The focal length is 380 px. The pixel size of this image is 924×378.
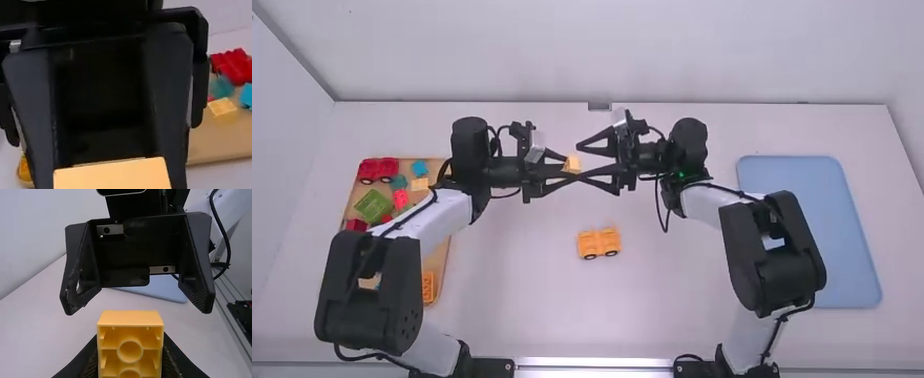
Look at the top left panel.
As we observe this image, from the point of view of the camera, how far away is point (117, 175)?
0.106 metres

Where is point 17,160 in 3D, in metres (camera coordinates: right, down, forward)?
(-0.167, 0.100, 0.581)

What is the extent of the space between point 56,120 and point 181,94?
1.77 inches

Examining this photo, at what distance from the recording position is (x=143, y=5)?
0.167 meters

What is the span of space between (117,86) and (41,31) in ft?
0.136

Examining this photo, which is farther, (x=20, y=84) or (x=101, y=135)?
(x=101, y=135)

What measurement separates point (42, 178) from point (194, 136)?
0.435 metres

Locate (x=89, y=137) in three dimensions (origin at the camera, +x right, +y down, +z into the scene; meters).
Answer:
(-0.017, 0.019, 0.177)

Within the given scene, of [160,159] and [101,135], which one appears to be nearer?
[160,159]

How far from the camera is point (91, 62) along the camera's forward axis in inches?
6.26

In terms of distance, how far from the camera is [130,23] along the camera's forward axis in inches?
6.57

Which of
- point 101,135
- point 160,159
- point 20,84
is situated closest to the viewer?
point 160,159

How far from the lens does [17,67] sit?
0.475 feet

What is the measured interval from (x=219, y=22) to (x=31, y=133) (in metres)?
0.740

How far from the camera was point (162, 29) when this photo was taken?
0.527 feet

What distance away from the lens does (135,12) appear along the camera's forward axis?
0.168m

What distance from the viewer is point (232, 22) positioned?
2.662 ft

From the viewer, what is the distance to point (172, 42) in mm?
151

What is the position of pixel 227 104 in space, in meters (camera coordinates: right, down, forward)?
(0.142, 0.013, 0.551)

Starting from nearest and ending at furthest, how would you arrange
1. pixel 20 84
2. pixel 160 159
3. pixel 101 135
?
pixel 160 159 < pixel 20 84 < pixel 101 135

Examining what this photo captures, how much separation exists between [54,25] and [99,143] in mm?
58

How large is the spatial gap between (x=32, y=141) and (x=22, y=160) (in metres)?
0.446
